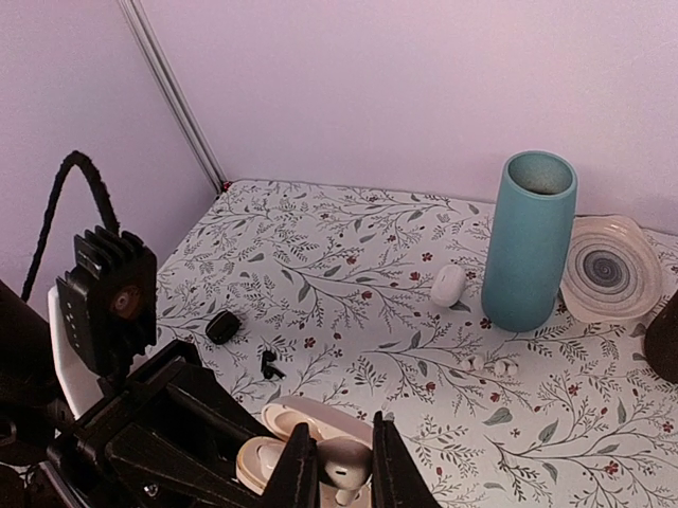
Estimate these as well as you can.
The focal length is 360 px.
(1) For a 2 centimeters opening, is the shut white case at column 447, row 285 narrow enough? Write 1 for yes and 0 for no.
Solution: 0
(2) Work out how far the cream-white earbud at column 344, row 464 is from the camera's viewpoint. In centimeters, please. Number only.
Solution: 7.6
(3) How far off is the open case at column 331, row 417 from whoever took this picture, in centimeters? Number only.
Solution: 12.5
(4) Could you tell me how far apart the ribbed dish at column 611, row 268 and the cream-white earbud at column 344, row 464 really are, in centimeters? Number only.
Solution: 50.9
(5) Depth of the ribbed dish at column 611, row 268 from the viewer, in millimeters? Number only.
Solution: 411
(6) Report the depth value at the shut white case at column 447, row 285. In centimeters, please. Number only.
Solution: 46.0
